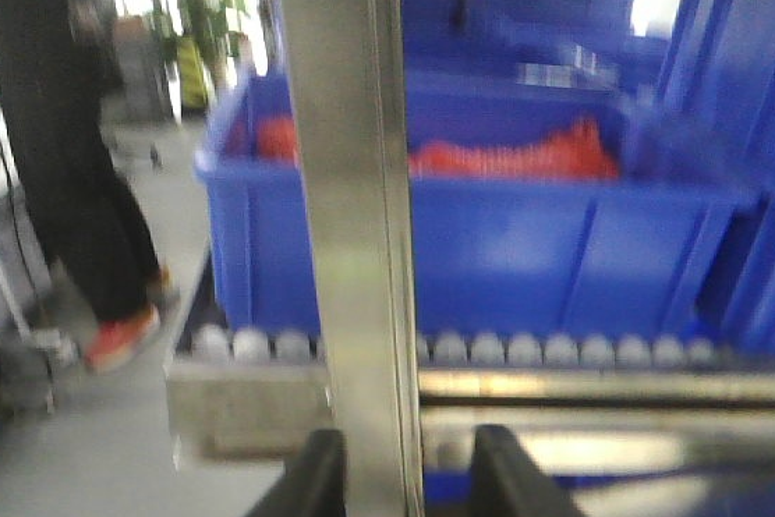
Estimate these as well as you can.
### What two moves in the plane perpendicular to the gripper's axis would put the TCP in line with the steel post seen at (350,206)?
It's 33 millimeters to the left and 31 millimeters down in the gripper's frame.

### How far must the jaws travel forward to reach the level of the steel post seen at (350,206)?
Roughly 317 millimeters ahead of the tips.

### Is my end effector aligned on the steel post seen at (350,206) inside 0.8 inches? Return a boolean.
False

